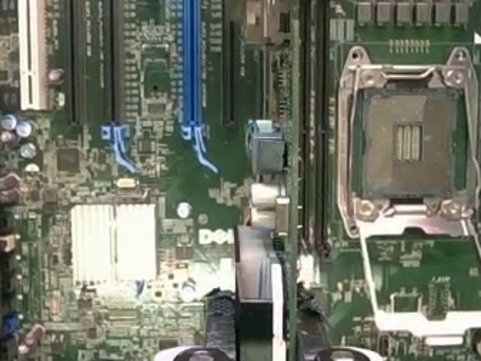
1. If I poke the CPU socket on its right side, will it slide toward the centre of the photo?
yes
2. If you scatter-plot the objects' pixel coordinates on matplotlib's default y-up axes without inverting them, which of the CPU socket or the silver heatsink is plotted lower?
the CPU socket
3. Would shoving the silver heatsink leftward bring it closer to the middle of the picture?
no
4. Which piece, right or left, would the CPU socket land in if the picture were sliced top to bottom at a point between the silver heatsink and the CPU socket?
right
5. If this image were projected onto a see-through screen, is the motherboard at [122, 77] on the left or right for viewers behind the screen?
right
